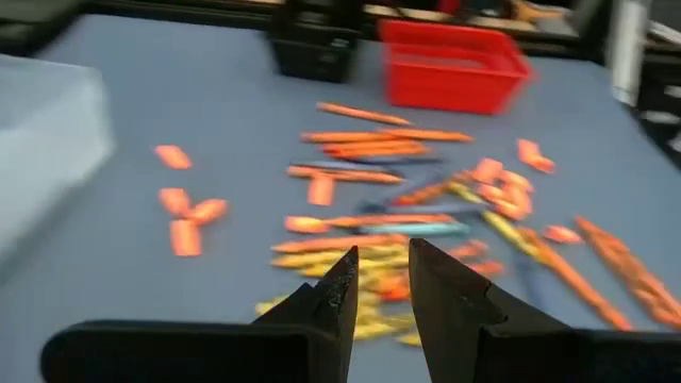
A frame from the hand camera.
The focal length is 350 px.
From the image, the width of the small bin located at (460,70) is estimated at 15.0 centimeters.
